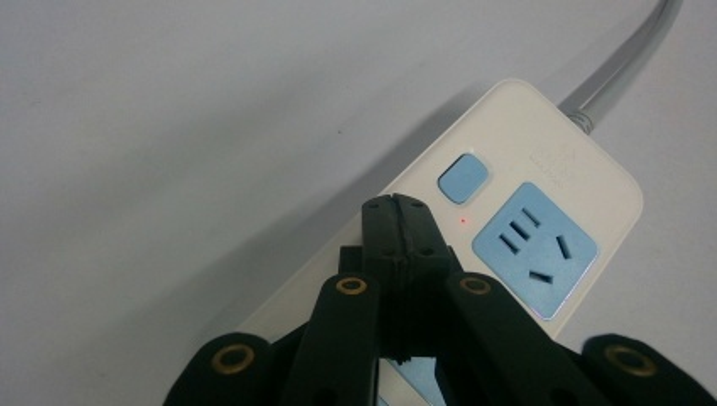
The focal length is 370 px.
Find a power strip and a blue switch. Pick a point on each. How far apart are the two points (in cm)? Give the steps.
Power strip: at (531, 198), depth ≈ 12.8 cm
Blue switch: at (462, 180), depth ≈ 12.6 cm
Gap in the image plane ≈ 2.6 cm
Depth gap = 12.8 − 12.6 = 0.2 cm
Distance = √(gap in the image plane² + depth gap²) = √(2.6² + 0.2²) = 2.6 cm
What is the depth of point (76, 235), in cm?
12.9
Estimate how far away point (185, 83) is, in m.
0.149
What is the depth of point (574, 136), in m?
0.138
